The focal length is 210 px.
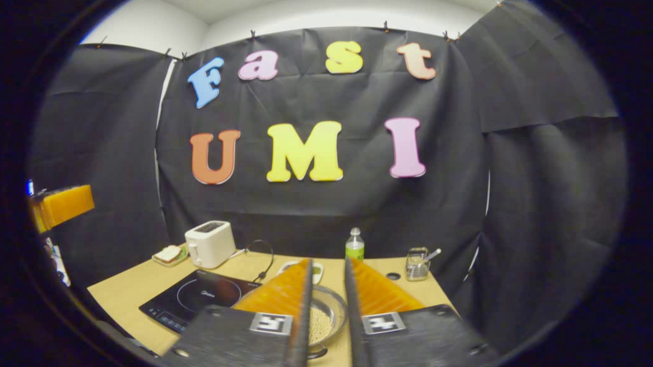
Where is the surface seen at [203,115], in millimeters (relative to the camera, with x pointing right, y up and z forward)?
(-653, 407, 866)

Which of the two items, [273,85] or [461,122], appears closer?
[461,122]

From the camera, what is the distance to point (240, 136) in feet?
3.032

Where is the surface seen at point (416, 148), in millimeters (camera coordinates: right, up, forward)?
(416, 184, 853)

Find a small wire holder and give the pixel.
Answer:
(417, 263)

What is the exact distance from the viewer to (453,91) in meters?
0.803

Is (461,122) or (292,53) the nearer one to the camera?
(461,122)

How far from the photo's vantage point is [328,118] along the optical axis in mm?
915

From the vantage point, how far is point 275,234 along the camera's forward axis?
0.929 m

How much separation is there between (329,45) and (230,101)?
66.3cm

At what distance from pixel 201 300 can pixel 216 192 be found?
2.199 feet

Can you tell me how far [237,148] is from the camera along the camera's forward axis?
3.031ft

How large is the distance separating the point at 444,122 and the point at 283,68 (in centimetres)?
91.1

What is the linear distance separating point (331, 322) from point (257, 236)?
25.77 inches

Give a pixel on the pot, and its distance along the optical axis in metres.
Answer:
[324, 318], 0.416 metres

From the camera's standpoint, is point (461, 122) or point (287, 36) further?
point (287, 36)

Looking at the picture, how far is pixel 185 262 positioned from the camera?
603 millimetres

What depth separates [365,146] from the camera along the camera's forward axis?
88.6 centimetres

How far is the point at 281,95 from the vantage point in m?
0.932
